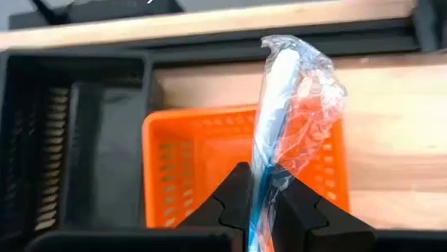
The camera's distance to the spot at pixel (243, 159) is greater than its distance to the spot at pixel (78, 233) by 15.3 cm.
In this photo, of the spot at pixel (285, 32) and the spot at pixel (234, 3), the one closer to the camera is the spot at pixel (285, 32).
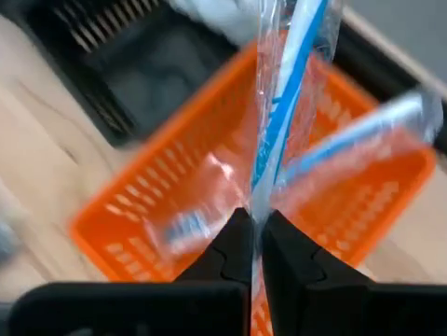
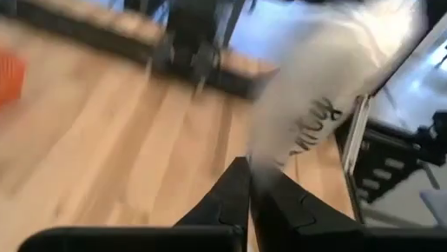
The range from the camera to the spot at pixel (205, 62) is 56.3 cm.
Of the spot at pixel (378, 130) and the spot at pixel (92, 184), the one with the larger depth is the spot at pixel (378, 130).
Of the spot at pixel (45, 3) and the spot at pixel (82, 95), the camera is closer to the spot at pixel (82, 95).
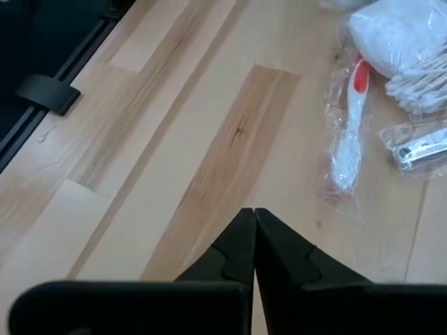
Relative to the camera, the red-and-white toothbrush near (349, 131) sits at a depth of 17.9 cm.
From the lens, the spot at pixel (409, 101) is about 18.8 cm away.
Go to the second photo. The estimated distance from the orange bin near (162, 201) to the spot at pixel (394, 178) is 13.0 cm.
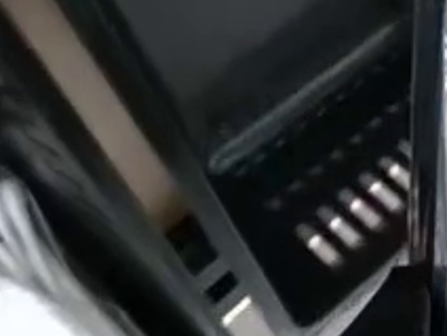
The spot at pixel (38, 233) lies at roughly 14.5 cm from the camera.
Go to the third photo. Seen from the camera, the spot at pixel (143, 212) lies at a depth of 36.4 cm.
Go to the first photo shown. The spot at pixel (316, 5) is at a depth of 19.2 cm.
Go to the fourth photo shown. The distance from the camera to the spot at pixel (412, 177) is 17.5 cm.
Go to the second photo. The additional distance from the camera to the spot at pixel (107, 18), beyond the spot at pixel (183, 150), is 4.5 cm.
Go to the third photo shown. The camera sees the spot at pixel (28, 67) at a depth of 47.4 cm.
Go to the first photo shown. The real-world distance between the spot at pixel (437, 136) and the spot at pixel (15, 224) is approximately 29.8 cm.
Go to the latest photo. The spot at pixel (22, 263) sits 14.1 cm from the camera.
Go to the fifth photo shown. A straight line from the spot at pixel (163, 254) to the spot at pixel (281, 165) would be 6.4 cm long.
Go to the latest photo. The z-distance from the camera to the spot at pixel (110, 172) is 10.8 cm.
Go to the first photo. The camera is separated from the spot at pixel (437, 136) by 17.3 cm.
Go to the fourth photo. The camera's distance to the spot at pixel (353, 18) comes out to 20.4 cm.
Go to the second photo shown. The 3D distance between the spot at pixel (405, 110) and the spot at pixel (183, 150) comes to 11.4 cm.
